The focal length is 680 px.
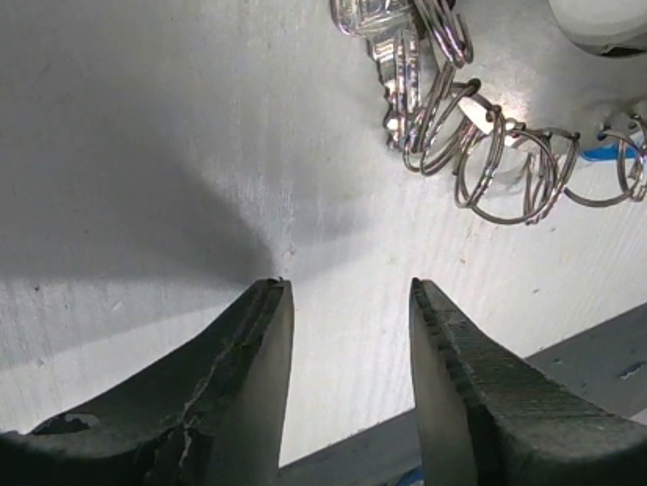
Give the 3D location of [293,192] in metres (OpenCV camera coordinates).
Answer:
(-0.006, -0.011, 0.145)

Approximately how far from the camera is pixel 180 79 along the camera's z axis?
115mm

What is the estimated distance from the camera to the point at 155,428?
7.2 centimetres

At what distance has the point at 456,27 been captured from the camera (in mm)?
131

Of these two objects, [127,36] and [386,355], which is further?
[386,355]

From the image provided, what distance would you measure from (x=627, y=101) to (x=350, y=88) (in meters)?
0.088

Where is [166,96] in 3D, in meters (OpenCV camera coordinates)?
(-0.026, -0.025, 0.116)

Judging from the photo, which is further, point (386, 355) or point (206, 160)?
point (386, 355)

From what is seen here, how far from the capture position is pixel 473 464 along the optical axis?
0.067 metres

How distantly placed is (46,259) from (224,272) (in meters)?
0.038

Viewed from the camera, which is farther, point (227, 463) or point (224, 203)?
point (224, 203)

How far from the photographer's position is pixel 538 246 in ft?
0.712

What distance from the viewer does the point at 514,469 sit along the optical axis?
1.99 inches

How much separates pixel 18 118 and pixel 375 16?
64 millimetres

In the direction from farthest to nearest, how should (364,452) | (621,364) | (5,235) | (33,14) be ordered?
(621,364)
(364,452)
(5,235)
(33,14)

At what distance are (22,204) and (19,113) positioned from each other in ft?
0.056

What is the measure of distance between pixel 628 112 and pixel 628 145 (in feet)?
0.046

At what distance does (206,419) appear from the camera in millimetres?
77

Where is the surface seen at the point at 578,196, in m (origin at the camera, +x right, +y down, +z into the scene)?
(0.079, -0.014, 0.208)

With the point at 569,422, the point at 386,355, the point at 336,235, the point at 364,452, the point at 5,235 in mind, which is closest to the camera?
the point at 569,422

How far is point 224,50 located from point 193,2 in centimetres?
1.1

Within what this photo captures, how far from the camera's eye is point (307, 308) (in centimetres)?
17.3

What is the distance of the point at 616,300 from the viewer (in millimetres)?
280
